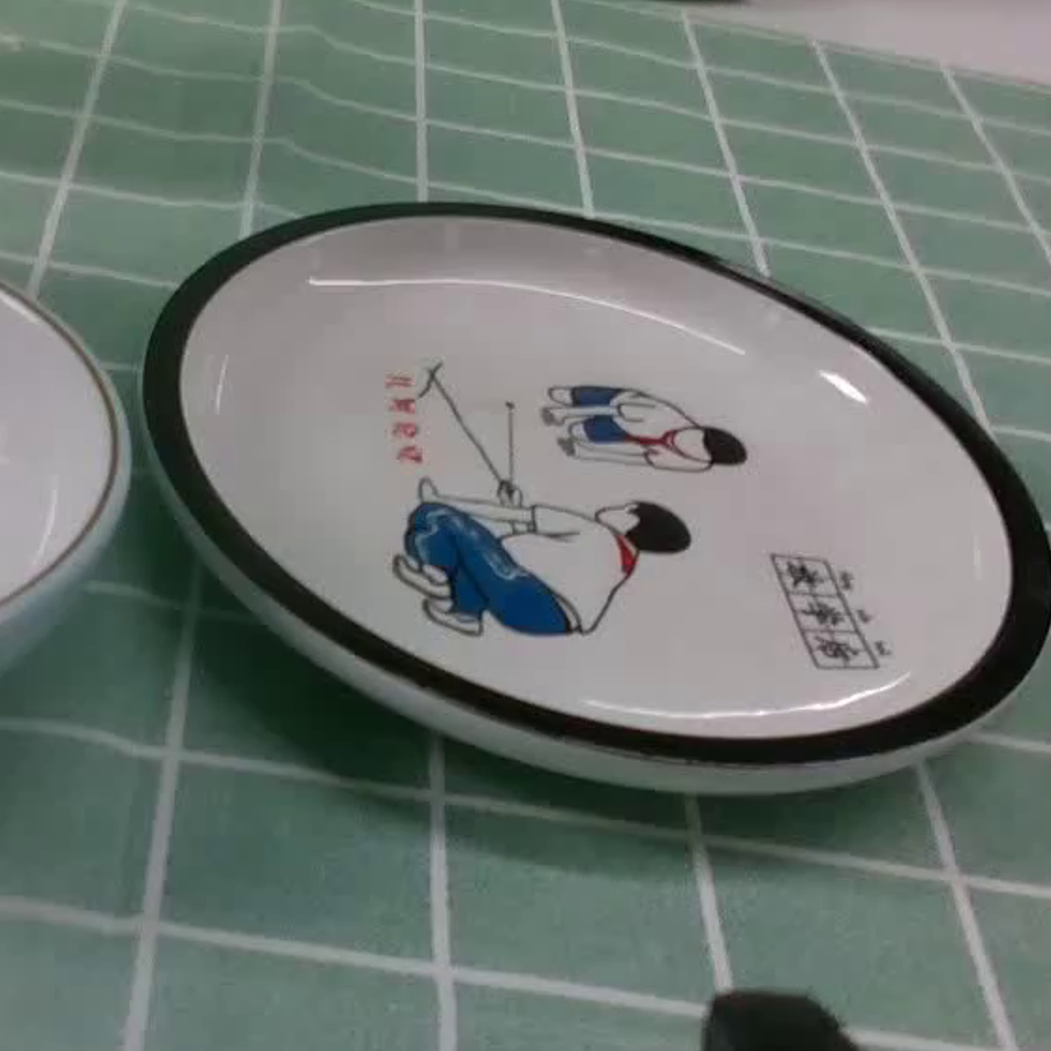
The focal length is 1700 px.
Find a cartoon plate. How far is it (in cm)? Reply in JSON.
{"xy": [595, 490], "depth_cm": 33.7}
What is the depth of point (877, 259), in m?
0.455
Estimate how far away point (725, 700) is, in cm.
29.2
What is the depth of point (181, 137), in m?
0.437
